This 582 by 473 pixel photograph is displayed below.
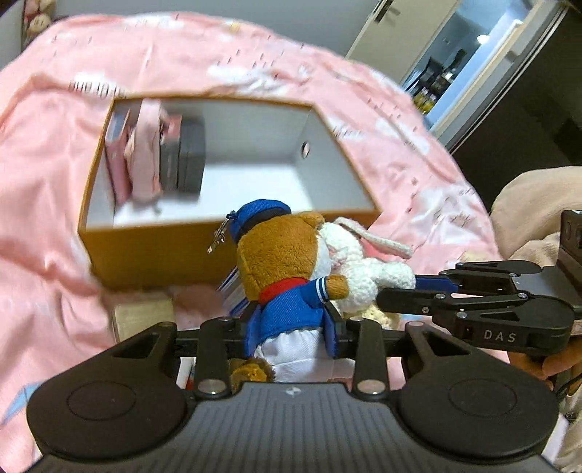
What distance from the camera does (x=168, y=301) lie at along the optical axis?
23.5 cm

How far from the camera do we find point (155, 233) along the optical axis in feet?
0.631

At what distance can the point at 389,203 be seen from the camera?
1.478ft

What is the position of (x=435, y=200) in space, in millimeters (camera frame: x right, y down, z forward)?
(249, -74, 423)

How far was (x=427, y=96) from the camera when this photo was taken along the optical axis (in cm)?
340.2

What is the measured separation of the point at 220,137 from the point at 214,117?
39 mm

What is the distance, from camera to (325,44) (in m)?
1.736

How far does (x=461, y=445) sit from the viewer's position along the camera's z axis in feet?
0.113

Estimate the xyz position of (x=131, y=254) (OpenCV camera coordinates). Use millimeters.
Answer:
(-137, 9, 203)

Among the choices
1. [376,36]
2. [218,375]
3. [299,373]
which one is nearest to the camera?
[218,375]

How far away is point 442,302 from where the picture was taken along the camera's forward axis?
0.150 meters

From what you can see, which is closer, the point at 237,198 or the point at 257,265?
the point at 257,265

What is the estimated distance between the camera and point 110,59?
36.1 cm

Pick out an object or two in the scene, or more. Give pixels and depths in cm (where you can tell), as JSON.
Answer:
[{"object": "rumpled pink sheet", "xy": [44, 182]}, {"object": "small gold box", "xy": [142, 317], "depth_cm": 21.2}, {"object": "brown plush bear", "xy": [276, 255], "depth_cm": 14.3}, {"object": "orange box", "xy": [153, 251], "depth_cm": 21.0}]

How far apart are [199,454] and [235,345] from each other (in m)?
0.061

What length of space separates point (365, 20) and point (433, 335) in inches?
94.35

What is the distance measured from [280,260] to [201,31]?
97.5cm

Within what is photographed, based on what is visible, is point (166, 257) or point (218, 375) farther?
point (166, 257)
